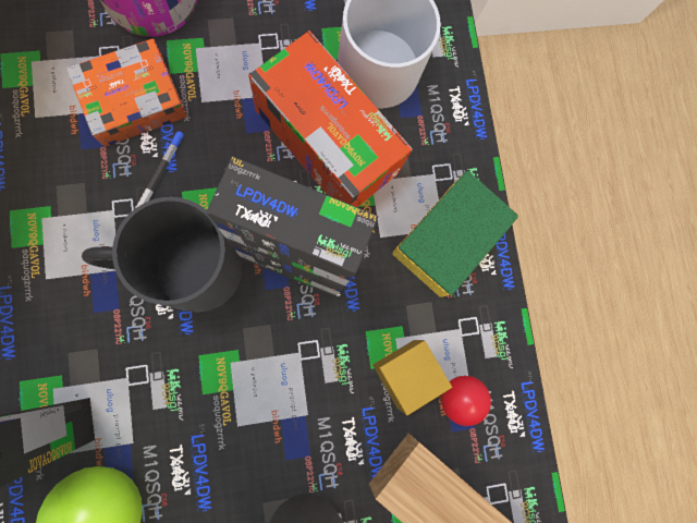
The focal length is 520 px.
Compute the depth of the sponge at (455, 234) in camera coordinates. Measure in m. Answer: The depth is 0.459m.
Estimate the real-world distance between the point at (394, 32) and the mug at (172, 256). Measure in m. Answer: I'd say 0.308m.
Give me the depth of the mug at (172, 256). Measure in m. Answer: The depth is 0.466m.
Please report the distance between the lens and the point at (394, 32). Measure in m. Answer: The depth is 0.514m.
Need depth of the point at (280, 37) from the camera. Measure in m. Answer: I'd estimate 0.510m.
How far away does the box at (126, 93) sit from the point where this was shot (m)? Answer: 0.458m, roughly.
